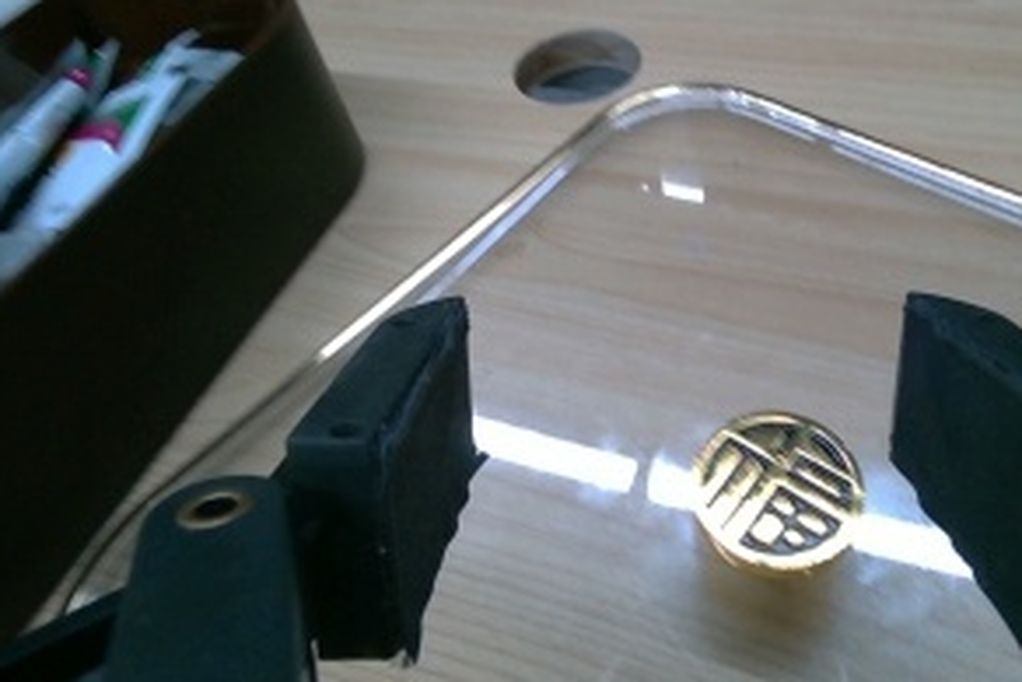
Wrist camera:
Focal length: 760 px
1. Give me the width of the round gold medallion at (775, 477), please. (in inches)
1.3 inches
